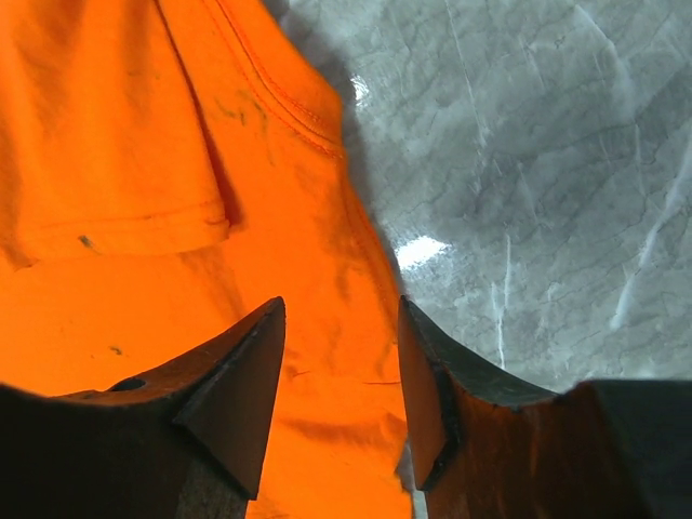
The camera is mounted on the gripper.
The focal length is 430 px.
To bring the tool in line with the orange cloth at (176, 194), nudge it left.
